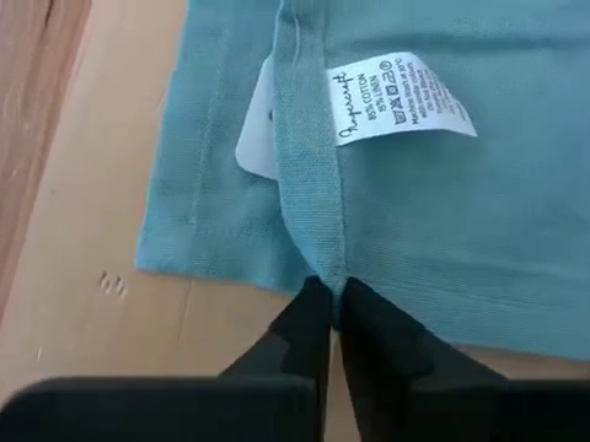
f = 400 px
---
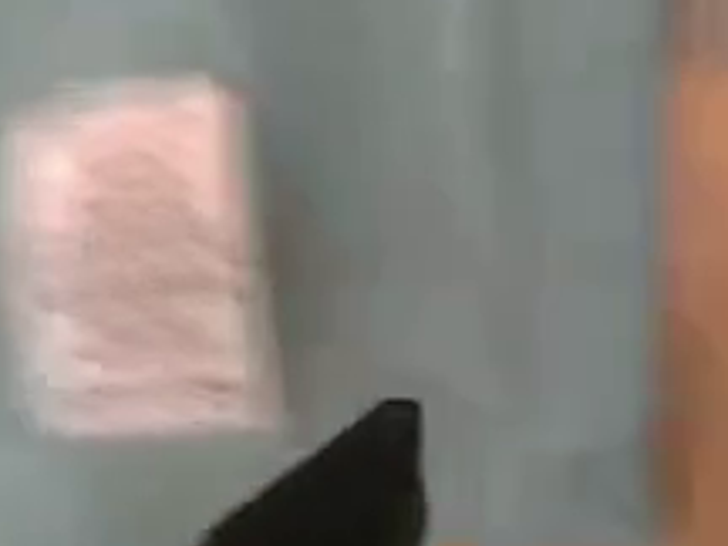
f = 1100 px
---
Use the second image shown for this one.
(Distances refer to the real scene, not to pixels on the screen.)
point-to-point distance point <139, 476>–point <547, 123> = 7 cm
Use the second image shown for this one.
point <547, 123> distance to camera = 13 cm
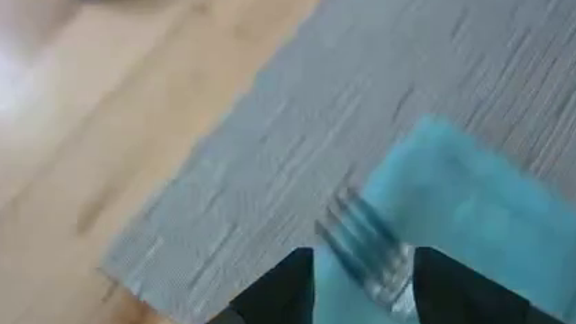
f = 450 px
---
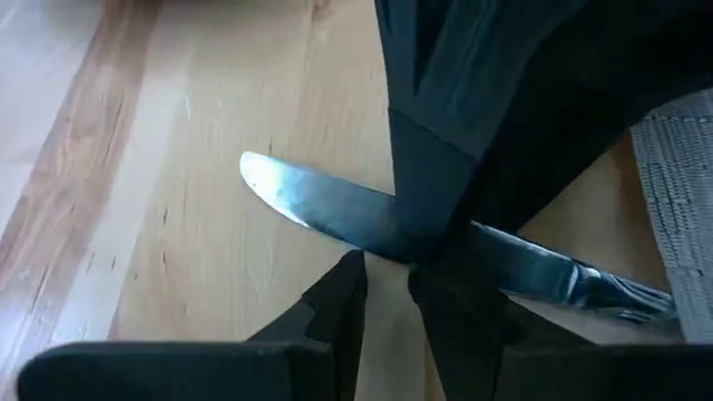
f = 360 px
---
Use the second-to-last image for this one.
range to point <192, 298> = 20 cm
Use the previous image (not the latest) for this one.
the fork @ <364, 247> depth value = 20 cm
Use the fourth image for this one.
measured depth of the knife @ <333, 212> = 11 cm
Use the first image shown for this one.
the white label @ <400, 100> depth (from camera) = 11 cm
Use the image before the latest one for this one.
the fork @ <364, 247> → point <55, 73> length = 18 cm
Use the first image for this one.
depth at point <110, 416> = 4 cm
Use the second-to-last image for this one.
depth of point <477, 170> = 20 cm
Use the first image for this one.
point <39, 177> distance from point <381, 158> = 10 cm
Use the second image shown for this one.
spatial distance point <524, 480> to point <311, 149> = 5 cm
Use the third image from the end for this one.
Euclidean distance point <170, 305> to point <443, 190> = 4 cm
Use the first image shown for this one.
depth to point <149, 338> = 11 cm
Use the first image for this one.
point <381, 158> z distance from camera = 12 cm
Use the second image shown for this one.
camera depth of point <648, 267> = 13 cm
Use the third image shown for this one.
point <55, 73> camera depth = 24 cm
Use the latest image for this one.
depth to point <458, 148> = 7 cm
